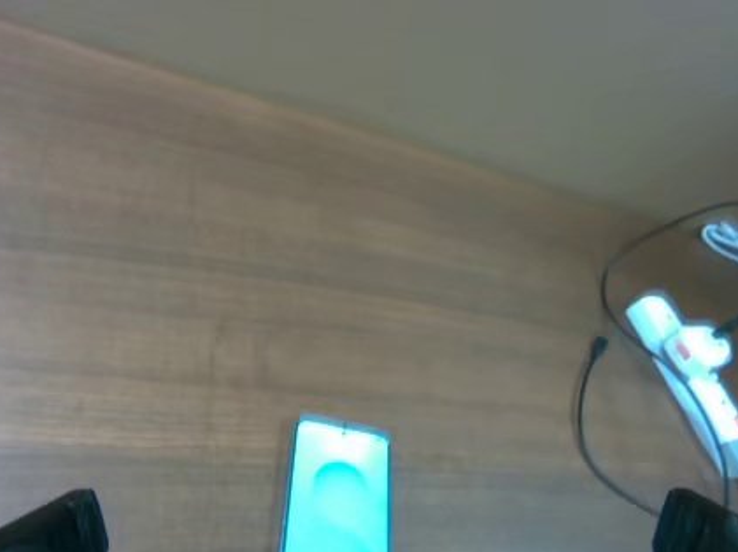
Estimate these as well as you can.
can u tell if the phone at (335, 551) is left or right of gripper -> Left.
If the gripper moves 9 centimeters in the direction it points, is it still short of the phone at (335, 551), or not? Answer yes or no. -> yes
